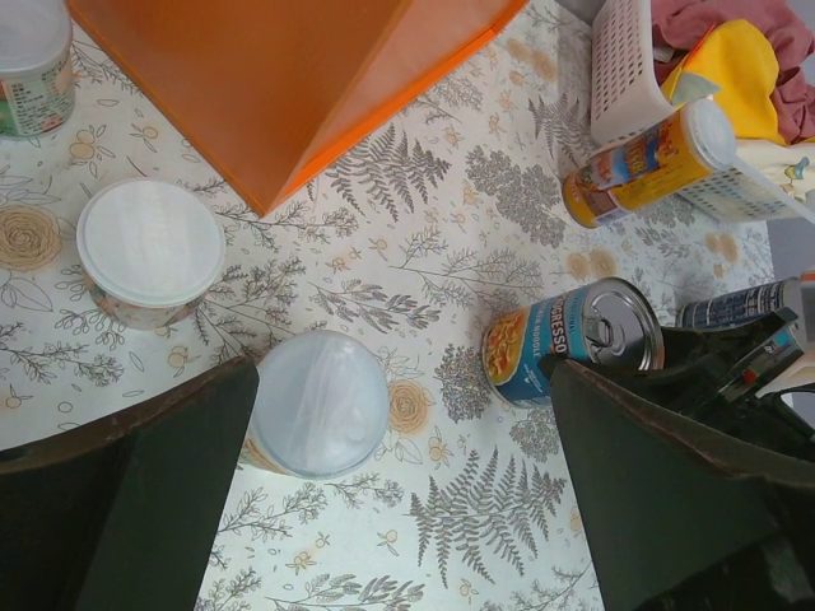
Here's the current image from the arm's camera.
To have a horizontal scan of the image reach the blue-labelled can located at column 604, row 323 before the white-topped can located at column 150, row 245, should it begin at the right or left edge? right
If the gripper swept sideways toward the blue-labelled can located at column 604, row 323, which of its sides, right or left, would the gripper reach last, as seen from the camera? right
